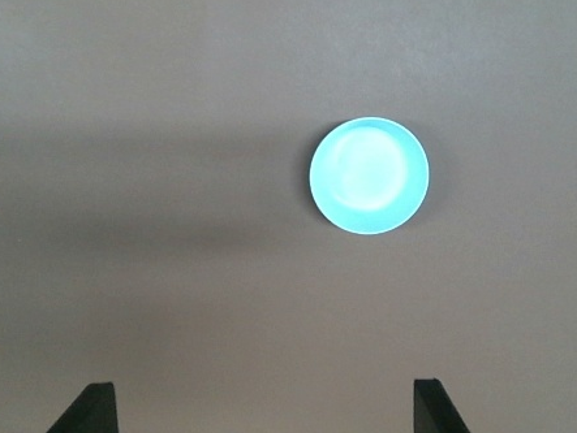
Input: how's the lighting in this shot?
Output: it's uneven, with soft shadows on the surface and a bright, washed-out patch in the middle of the lightest object.
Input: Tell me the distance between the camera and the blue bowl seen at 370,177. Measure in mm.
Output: 538 millimetres.
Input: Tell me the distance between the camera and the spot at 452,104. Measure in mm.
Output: 519 millimetres.
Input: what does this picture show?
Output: a round, light turquoise bowl sits on a plain grey-brown surface, with two dark gripper tips poking in at the bottom edge.
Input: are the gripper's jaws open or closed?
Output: they're open, with a wide gap between them.
